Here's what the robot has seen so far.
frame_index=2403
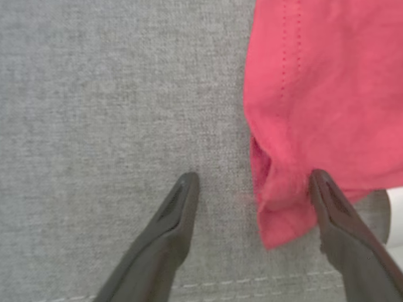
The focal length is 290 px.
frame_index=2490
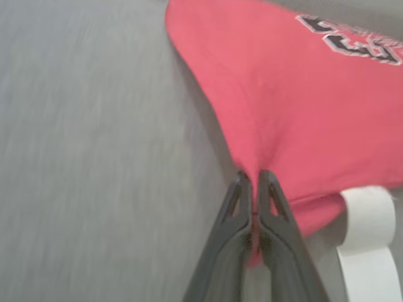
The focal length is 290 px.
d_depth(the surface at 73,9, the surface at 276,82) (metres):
0.031
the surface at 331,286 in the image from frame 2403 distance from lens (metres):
0.100
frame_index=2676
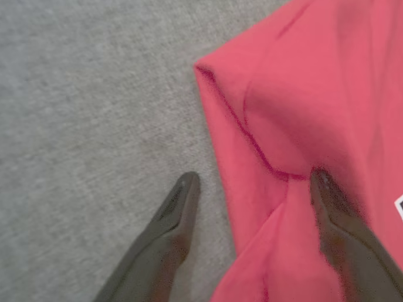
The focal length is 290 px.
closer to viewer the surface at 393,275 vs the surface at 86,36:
surface at 393,275
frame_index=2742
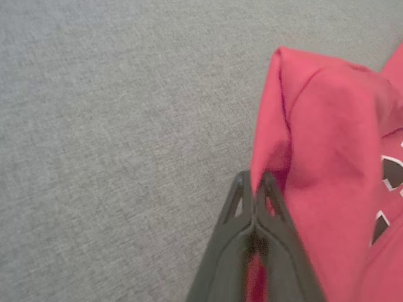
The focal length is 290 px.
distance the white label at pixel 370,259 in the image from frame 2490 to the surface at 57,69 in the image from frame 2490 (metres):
0.185
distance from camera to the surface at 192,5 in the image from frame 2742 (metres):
0.217
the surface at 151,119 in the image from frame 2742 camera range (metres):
0.160
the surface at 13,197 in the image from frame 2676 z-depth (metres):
0.086
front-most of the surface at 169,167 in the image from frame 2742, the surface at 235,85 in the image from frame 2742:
surface at 169,167 in the image from frame 2742
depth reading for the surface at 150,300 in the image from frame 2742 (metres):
0.120
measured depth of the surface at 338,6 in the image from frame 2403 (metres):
0.091
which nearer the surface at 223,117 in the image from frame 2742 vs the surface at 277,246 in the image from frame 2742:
surface at 277,246 in the image from frame 2742
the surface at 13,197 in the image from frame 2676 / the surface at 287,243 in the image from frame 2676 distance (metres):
0.083
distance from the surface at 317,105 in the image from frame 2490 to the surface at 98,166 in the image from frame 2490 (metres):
0.128
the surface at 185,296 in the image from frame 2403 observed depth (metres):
0.104
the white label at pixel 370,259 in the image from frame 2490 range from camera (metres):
0.117
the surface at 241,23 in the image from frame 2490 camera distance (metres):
0.218
